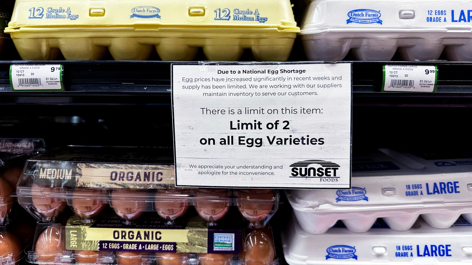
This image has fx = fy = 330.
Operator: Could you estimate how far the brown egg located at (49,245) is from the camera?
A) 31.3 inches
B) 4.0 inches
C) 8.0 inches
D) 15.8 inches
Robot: D
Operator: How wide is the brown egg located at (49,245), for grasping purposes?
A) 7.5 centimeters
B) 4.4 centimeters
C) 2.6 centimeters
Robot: B
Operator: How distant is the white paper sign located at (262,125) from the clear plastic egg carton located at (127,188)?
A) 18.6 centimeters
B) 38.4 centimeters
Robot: A
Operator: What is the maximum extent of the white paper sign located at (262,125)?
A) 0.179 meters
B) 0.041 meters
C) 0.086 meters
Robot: A
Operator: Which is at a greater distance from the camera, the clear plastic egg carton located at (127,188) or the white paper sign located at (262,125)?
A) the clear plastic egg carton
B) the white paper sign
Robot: A
